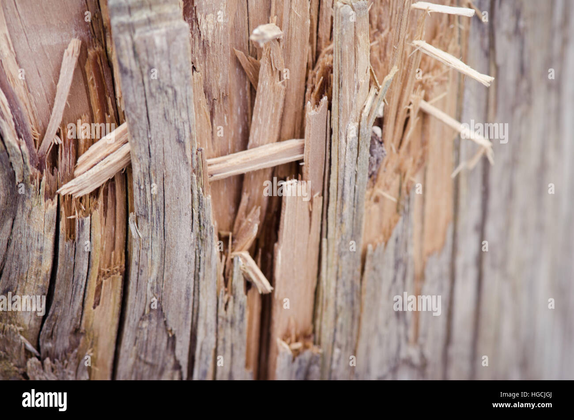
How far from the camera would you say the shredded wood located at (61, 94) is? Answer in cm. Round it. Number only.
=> 26
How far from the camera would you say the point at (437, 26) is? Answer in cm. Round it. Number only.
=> 29
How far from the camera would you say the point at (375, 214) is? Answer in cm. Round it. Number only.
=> 31
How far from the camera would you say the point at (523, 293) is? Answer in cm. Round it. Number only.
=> 37
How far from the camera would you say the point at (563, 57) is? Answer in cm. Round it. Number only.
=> 34
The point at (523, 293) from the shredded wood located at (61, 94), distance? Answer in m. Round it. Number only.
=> 0.32
